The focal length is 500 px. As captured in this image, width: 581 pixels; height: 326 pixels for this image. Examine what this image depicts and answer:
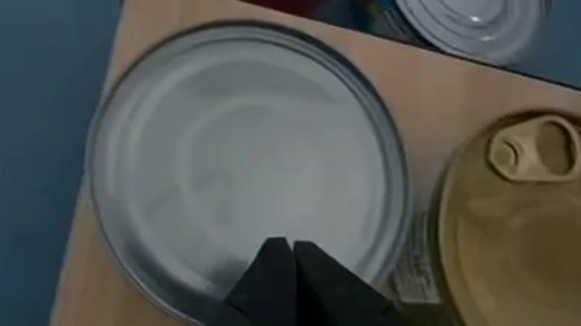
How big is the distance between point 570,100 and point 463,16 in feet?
0.186

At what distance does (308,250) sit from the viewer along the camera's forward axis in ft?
0.327

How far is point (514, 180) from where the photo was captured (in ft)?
0.512

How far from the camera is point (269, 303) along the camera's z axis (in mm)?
74

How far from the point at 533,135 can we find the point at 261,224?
9.5 cm

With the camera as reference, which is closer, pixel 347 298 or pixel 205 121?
pixel 347 298

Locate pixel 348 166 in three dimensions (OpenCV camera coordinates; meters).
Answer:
(0.014, 0.001, 0.125)

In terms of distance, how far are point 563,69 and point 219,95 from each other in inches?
9.26

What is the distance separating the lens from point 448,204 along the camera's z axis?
146 millimetres

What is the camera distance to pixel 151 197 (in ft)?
0.369

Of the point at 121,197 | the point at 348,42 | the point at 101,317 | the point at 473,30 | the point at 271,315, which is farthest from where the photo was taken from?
the point at 473,30

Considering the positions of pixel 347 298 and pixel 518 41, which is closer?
pixel 347 298

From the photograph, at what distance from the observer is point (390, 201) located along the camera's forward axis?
0.414ft

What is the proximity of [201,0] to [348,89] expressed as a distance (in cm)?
8.0

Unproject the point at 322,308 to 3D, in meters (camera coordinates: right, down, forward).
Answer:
(0.005, 0.022, 0.076)

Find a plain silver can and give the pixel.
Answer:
(247, 162)

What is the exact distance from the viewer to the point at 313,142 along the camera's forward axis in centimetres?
12.5

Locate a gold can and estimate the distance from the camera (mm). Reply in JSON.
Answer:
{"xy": [560, 238], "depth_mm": 157}

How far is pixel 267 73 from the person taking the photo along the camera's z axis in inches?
4.97
